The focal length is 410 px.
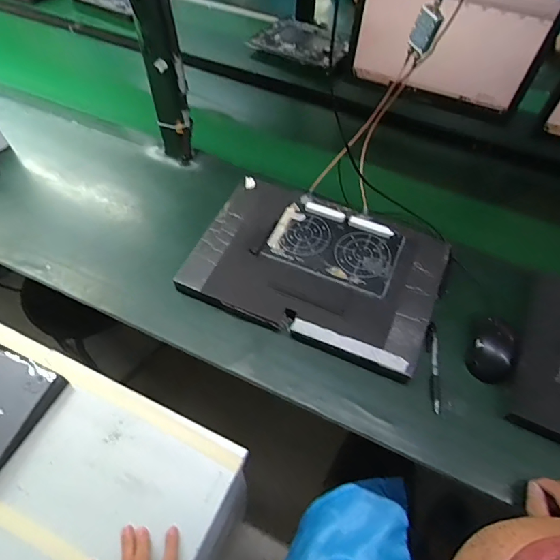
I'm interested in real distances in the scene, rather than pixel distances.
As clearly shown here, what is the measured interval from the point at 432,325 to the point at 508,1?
1.930ft

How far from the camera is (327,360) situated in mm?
588

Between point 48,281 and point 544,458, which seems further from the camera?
point 48,281

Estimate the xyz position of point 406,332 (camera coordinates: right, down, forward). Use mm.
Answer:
(186, 78, 601)

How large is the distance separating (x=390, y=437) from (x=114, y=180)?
0.688 meters

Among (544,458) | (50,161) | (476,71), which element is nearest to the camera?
(544,458)

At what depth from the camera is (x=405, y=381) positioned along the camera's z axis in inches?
22.27

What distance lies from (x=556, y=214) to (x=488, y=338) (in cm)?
47.9

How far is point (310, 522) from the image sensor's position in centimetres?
64.4

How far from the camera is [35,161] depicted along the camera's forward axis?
0.837m

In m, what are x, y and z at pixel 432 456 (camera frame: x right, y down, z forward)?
(0.195, 0.224, 0.520)

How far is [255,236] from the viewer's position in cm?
69.0

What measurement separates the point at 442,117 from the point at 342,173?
1.042 ft

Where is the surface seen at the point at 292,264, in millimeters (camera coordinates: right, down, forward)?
(20, -25, 657)

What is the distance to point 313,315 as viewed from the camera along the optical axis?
60.9cm

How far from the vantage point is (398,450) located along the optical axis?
20.79 inches

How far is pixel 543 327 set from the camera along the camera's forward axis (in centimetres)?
60.2

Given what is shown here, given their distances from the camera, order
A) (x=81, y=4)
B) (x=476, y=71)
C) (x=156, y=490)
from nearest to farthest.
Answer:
(x=156, y=490), (x=476, y=71), (x=81, y=4)

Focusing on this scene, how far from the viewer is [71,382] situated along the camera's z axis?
692mm

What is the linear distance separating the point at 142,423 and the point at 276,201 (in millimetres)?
438

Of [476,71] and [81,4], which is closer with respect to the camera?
[476,71]

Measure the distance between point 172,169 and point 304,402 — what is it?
525 mm
